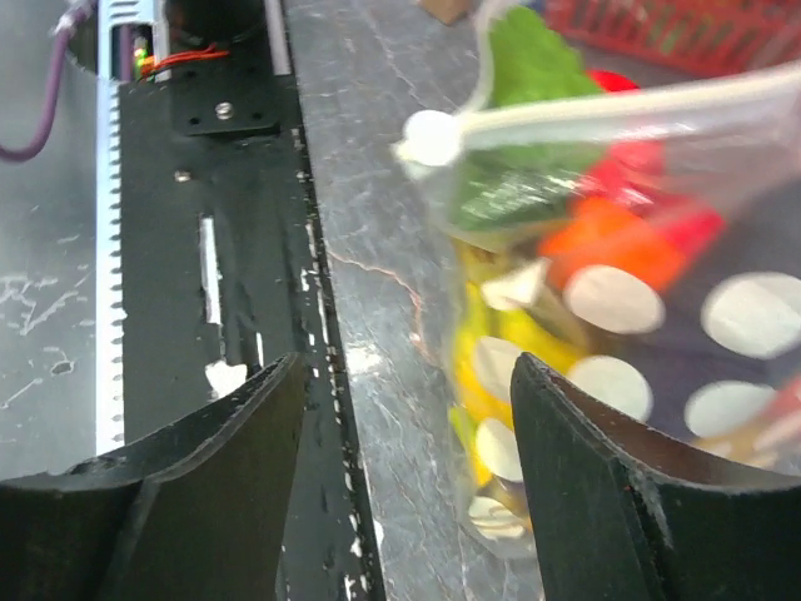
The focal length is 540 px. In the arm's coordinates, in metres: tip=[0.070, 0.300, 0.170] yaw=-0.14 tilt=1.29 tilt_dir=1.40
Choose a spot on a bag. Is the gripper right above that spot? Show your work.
Bag: at (690, 224)
Spot straight below the gripper: (377, 447)
Error right in the image ~ 0.082 m
Error up in the image ~ 0.041 m
Image right, in the arm's axes = (cos(yaw), sin(yaw)) = (cos(-0.14), sin(-0.14)) = (0.990, -0.140)
Image up, in the arm's axes = (-sin(yaw), cos(yaw)) = (0.140, 0.990)
Move = error right * image right + error up * image up = 0.082 * (0.990, -0.140) + 0.041 * (0.140, 0.990) = (0.087, 0.029) m
Target = tip + move = (0.070, 0.300) + (0.087, 0.029) = (0.157, 0.329) m
Length of the move = sqrt(0.087**2 + 0.029**2) = 0.092 m
Lined up (within 0.02 m)? 0.092 >= 0.02, so no
